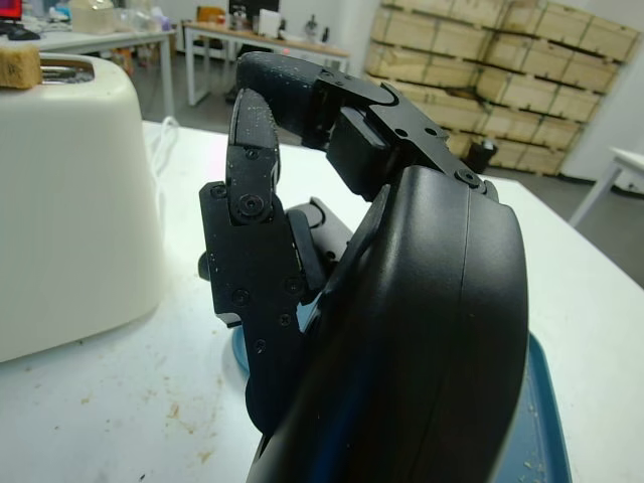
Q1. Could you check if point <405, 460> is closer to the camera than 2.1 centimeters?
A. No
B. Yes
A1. A

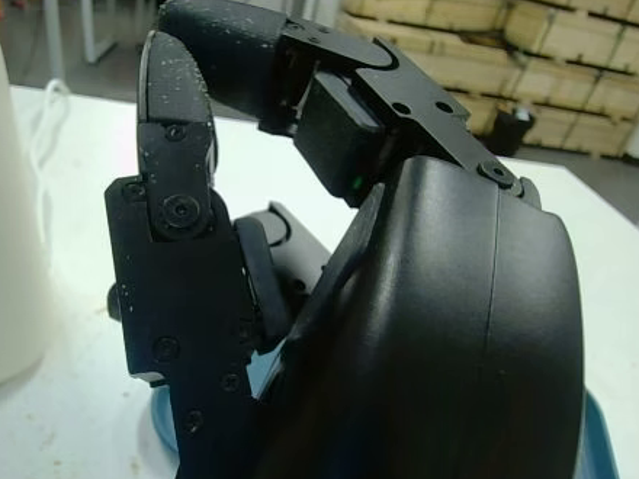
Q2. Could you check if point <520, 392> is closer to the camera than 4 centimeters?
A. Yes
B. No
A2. B

